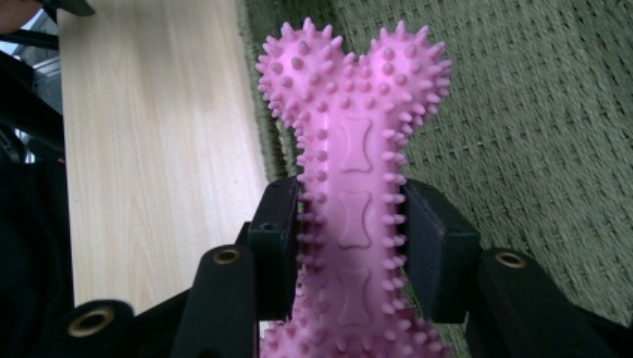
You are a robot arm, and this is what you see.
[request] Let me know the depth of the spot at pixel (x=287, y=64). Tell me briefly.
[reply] Along the camera's viewing axis, the spot at pixel (x=287, y=64) is 0.078 metres out.
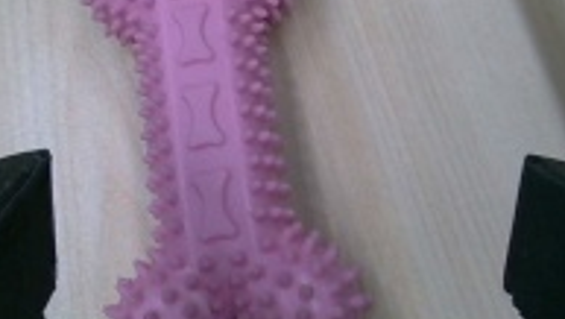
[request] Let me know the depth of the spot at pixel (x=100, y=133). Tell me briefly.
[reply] Along the camera's viewing axis, the spot at pixel (x=100, y=133) is 0.172 metres out.
